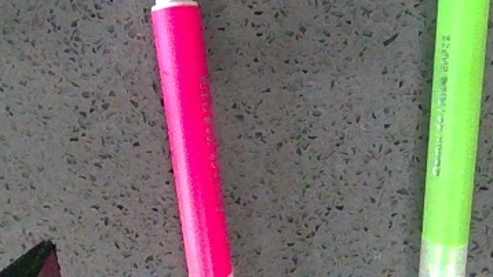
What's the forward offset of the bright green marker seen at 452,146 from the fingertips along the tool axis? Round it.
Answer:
7cm
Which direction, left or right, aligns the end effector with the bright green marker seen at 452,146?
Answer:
right
